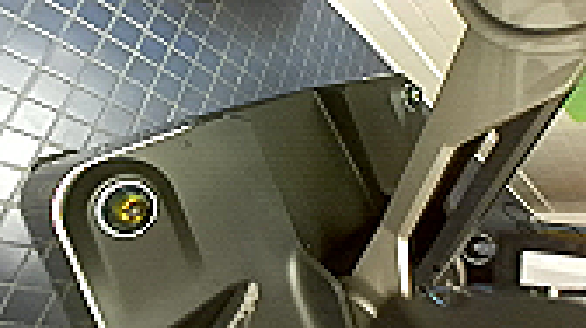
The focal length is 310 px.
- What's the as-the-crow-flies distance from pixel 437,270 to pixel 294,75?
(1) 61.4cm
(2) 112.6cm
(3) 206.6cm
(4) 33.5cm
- 1
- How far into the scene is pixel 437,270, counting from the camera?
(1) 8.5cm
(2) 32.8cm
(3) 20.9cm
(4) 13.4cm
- 2
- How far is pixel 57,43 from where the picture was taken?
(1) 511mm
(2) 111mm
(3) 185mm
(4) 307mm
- 1
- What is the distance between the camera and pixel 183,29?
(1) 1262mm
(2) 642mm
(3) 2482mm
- 2
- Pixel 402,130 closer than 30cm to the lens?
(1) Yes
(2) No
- 2
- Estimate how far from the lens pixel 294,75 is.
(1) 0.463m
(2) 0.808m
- 2
